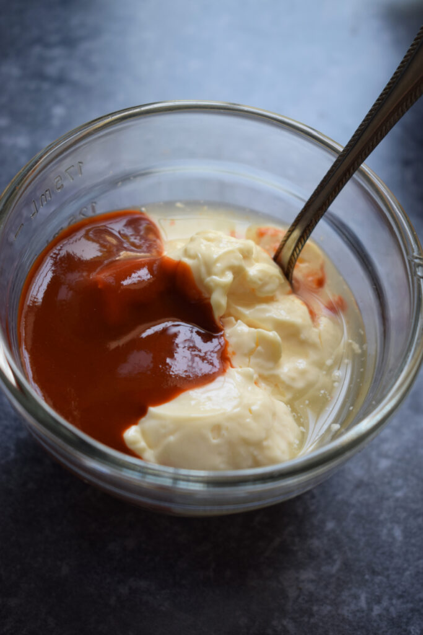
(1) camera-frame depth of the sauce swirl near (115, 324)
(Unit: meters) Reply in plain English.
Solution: The z-distance from the camera to the sauce swirl near (115, 324) is 0.195 meters.
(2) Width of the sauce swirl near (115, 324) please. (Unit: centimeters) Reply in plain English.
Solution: The sauce swirl near (115, 324) measures 5.0 centimeters across.
